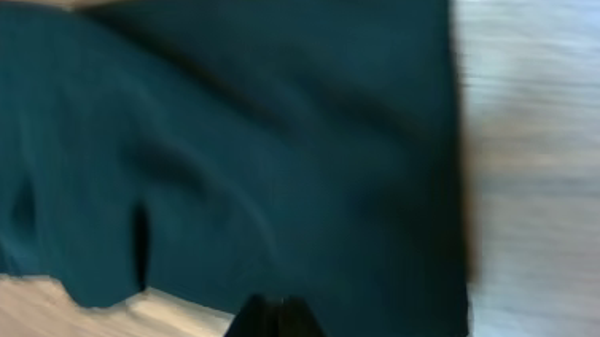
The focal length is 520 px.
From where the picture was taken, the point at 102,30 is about 0.261 metres away.
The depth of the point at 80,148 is 0.280 metres.
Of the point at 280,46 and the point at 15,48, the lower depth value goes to the point at 280,46.
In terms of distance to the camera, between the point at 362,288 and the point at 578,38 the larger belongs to the point at 362,288.
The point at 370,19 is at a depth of 0.217 metres.
